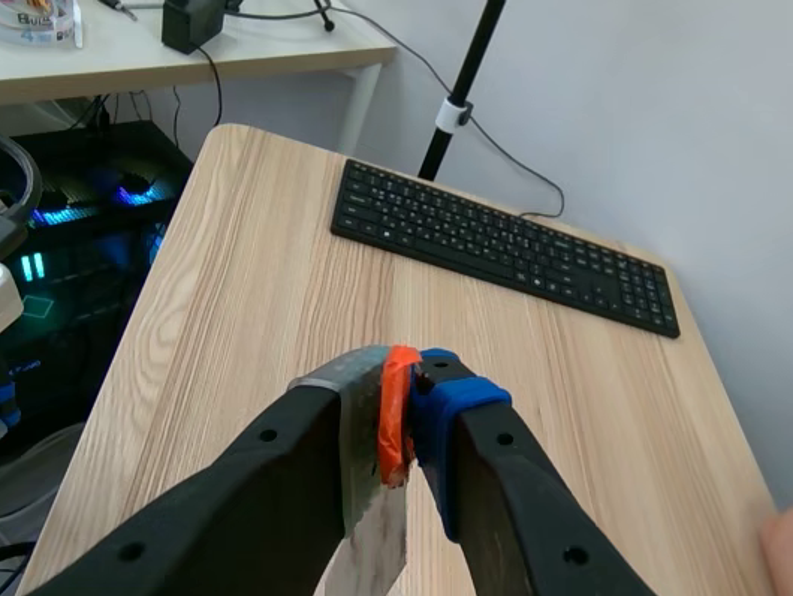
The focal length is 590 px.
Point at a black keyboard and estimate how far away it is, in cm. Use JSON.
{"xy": [394, 213], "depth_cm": 61.1}
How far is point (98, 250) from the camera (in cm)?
101.7
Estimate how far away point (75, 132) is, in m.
0.89
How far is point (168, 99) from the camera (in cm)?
101.1
